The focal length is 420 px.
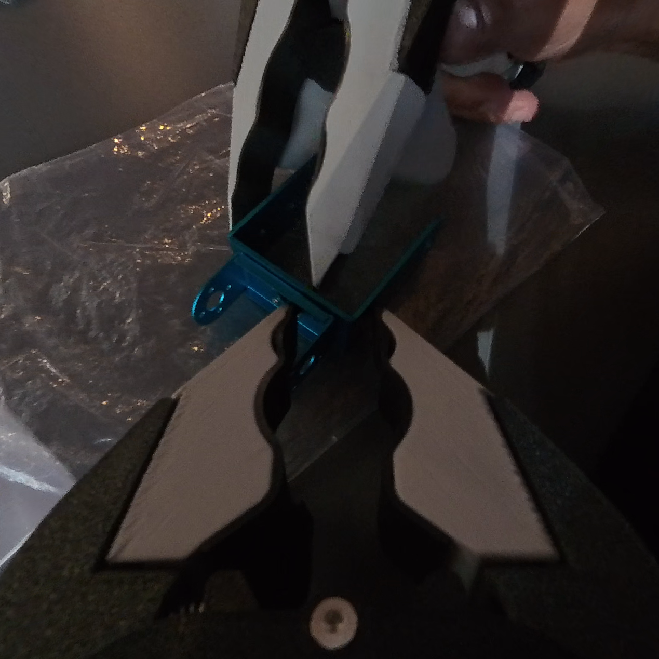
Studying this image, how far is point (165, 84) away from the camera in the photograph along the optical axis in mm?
225

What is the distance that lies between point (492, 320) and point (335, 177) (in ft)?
0.288

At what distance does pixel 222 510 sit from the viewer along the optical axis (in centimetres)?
6.8

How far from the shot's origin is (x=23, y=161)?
0.196 metres

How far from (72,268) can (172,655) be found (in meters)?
0.162

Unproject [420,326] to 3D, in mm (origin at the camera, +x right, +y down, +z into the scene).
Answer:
(37, -1, 167)

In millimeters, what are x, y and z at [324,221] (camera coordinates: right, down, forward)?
(-1, -33, 133)

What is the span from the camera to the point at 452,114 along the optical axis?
0.734 feet

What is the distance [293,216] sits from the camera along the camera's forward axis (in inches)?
7.07

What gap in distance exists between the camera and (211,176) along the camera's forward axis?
7.77 inches

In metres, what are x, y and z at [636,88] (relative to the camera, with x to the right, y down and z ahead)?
(0.178, -0.138, 0.245)

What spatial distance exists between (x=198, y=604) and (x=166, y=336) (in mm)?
112

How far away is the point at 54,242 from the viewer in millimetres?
177

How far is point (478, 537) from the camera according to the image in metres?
0.063

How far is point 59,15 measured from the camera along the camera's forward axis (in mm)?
245
